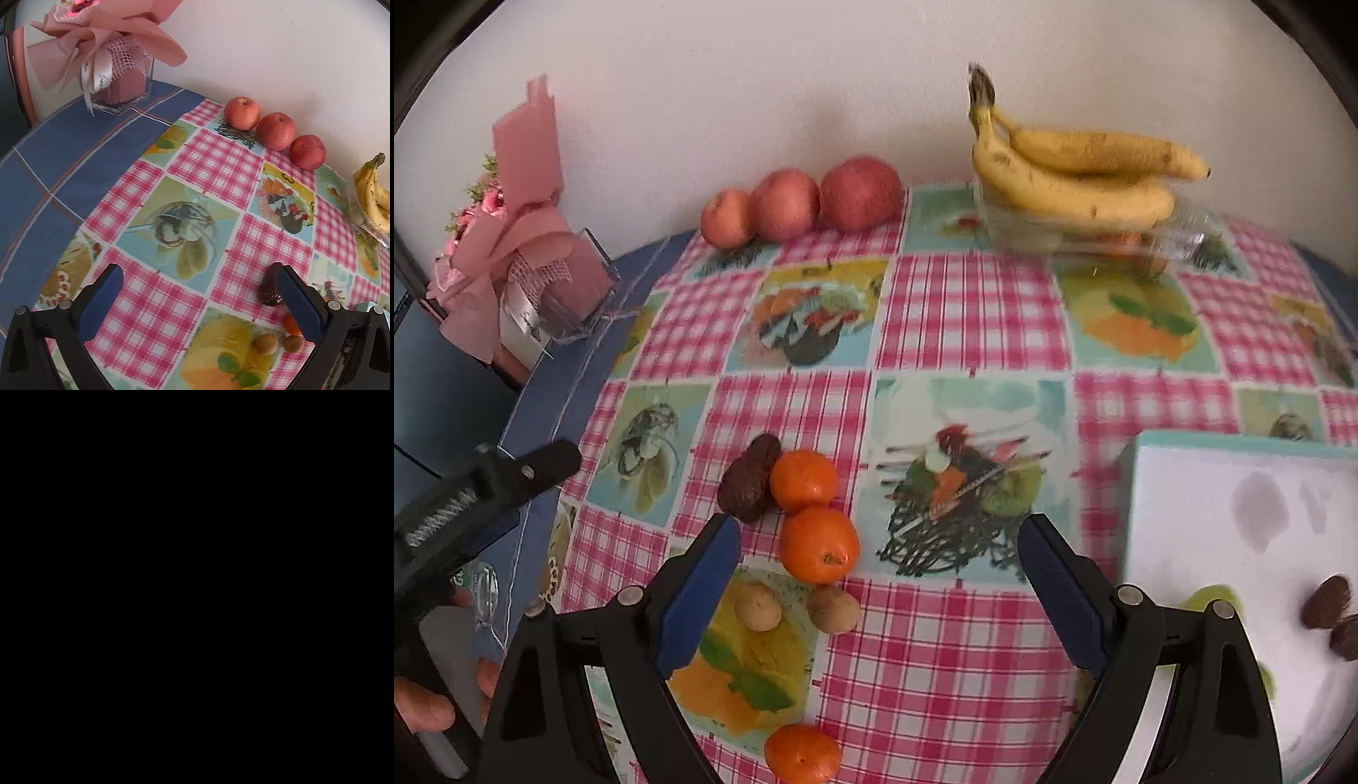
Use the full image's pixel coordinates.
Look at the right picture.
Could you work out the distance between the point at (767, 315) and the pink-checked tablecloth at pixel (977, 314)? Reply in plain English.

Straight-line distance, the point at (767, 315) to the pink-checked tablecloth at pixel (977, 314): 15.9cm.

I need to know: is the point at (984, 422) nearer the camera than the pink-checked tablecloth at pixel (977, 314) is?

yes

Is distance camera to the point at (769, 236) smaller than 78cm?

yes

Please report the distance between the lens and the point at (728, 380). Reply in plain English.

In camera coordinates, the point at (728, 380) has a depth of 26.2cm.

